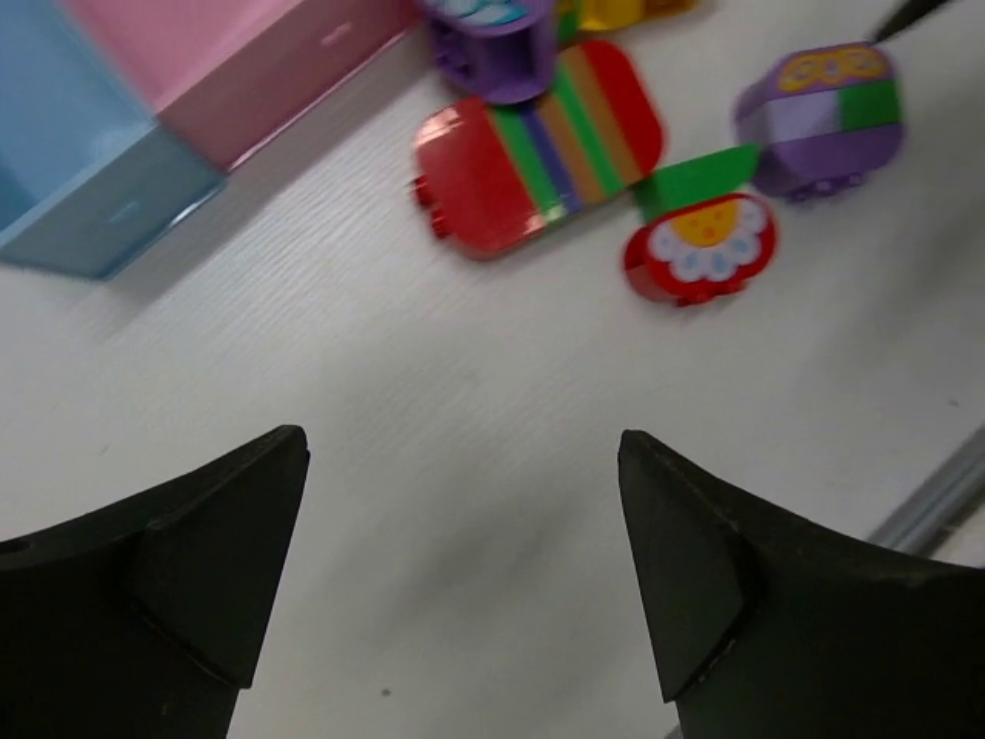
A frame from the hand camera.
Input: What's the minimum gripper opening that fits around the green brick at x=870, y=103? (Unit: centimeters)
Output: My estimate is 2.0 centimeters.
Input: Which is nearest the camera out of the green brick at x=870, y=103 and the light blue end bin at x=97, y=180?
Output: Pretty sure it's the light blue end bin.
